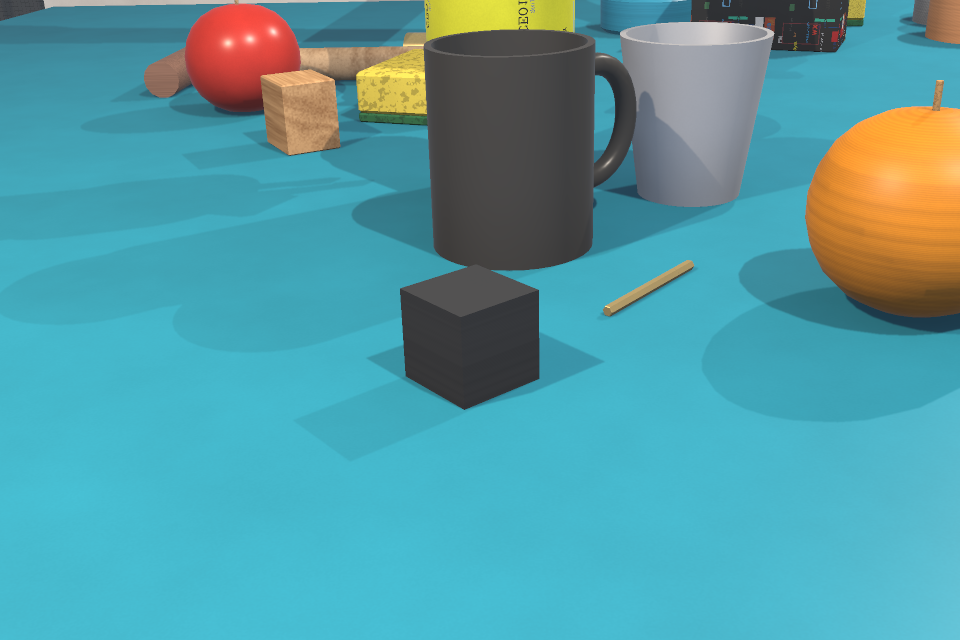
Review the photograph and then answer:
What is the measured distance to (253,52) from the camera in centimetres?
68.9

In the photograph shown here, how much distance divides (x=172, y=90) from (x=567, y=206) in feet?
1.504

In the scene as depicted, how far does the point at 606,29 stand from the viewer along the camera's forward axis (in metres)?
1.005

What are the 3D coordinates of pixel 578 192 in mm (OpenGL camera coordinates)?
(41, 53, -437)

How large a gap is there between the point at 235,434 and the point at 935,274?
232 millimetres

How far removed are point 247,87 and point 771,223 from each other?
37.6 cm

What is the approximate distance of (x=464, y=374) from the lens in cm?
32.3

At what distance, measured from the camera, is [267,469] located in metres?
0.299

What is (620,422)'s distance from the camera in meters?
0.318

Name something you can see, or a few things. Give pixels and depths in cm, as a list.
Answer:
- cube [470,334]: 32.0 cm

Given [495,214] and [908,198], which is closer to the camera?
[908,198]

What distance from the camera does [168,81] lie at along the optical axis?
0.783m

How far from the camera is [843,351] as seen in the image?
358 millimetres

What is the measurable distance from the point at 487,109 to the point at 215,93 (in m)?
0.350

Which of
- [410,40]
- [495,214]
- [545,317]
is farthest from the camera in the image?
[410,40]

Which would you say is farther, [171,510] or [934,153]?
[934,153]

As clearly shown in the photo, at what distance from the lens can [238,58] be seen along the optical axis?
688 mm

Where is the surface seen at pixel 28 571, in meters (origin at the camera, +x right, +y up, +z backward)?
(-0.111, -0.062, -0.259)
